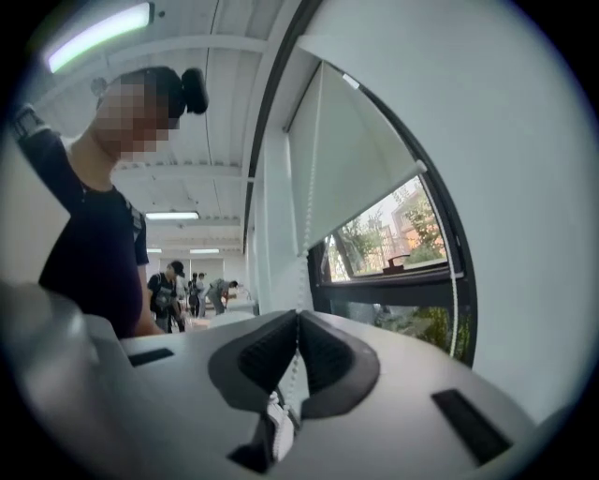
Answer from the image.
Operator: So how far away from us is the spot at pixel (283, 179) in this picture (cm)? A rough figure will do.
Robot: About 98 centimetres.
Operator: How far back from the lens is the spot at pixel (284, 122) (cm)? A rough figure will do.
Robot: 112 centimetres, roughly.
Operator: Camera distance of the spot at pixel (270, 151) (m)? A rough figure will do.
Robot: About 1.03 metres.
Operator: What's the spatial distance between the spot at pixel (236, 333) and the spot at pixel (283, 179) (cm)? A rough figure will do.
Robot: 105 centimetres or so.
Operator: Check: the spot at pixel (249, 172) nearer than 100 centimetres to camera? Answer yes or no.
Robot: No.
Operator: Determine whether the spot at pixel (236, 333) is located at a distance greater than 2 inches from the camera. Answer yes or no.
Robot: Yes.
